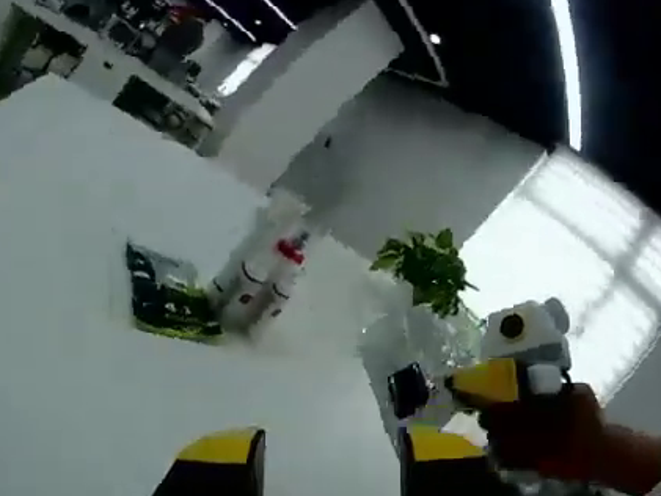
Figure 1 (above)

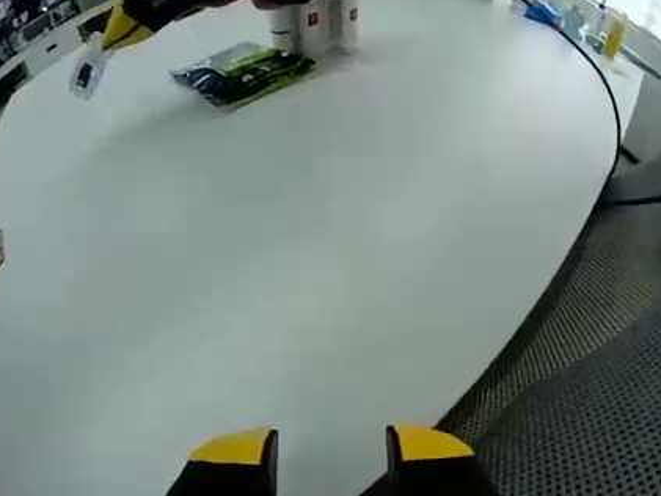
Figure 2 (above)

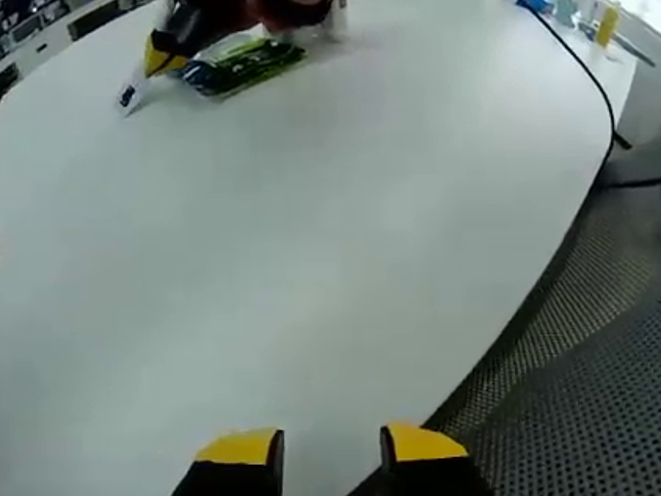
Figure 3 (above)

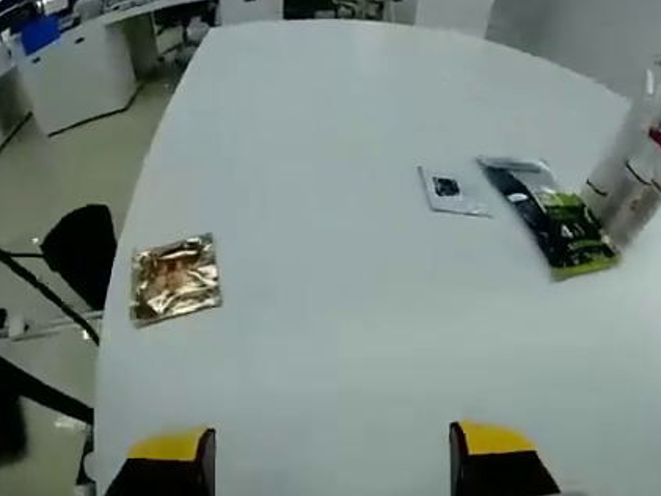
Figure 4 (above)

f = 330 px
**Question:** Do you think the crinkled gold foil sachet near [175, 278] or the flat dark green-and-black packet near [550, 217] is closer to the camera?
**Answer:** crinkled gold foil sachet

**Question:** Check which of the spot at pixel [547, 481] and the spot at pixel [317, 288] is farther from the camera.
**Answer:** spot at pixel [317, 288]

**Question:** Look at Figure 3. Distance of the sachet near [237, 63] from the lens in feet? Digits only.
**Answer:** 1.0

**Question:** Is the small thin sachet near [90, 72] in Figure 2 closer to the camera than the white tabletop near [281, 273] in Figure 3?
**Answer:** No

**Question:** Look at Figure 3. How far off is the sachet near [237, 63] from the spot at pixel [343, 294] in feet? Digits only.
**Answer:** 0.9

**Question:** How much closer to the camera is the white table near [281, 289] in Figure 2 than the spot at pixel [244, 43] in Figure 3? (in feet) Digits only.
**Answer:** 0.5

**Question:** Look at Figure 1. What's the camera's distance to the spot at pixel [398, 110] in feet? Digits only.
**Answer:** 11.0

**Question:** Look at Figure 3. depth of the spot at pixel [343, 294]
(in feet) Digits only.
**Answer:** 0.5

